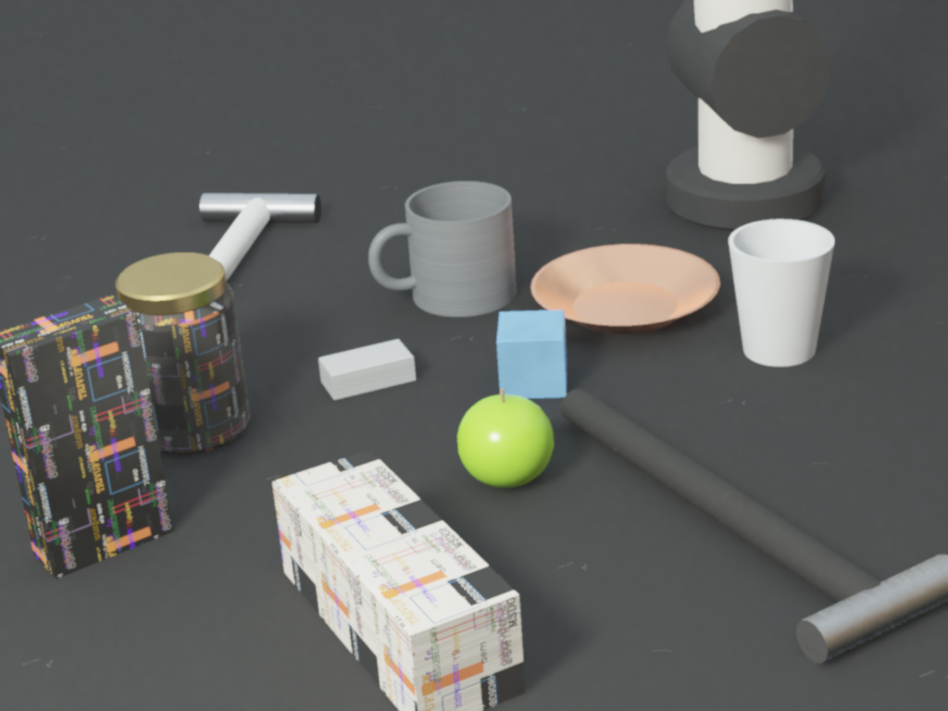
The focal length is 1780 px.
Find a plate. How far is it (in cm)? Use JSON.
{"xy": [626, 287], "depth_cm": 148.7}
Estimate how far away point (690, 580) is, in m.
1.12
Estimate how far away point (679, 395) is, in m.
1.33
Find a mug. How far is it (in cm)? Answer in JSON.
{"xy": [455, 251], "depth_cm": 144.0}
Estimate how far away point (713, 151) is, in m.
1.59
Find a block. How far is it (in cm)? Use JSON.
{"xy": [367, 369], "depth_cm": 135.1}
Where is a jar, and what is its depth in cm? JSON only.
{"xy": [189, 349], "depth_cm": 125.1}
